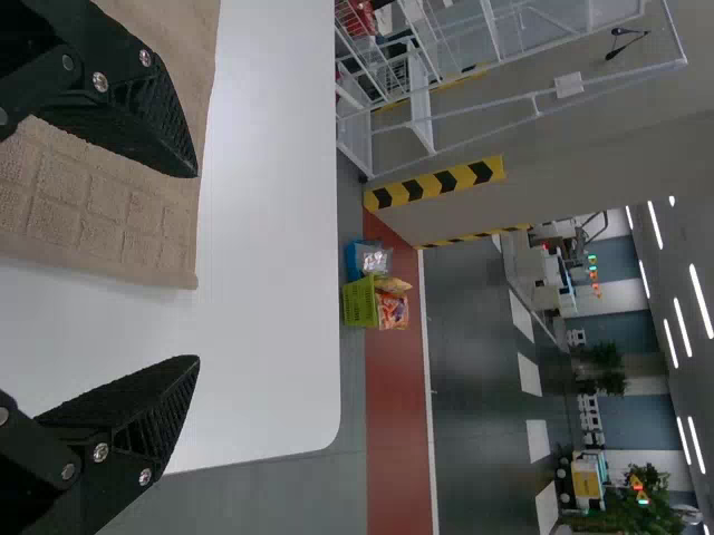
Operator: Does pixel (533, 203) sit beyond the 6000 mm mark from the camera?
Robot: No.
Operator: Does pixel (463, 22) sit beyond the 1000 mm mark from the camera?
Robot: Yes.
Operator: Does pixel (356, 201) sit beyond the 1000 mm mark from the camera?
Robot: Yes.
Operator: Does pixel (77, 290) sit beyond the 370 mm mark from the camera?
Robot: No.
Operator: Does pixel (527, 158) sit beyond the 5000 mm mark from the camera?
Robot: No.
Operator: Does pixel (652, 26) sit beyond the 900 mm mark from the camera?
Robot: Yes.
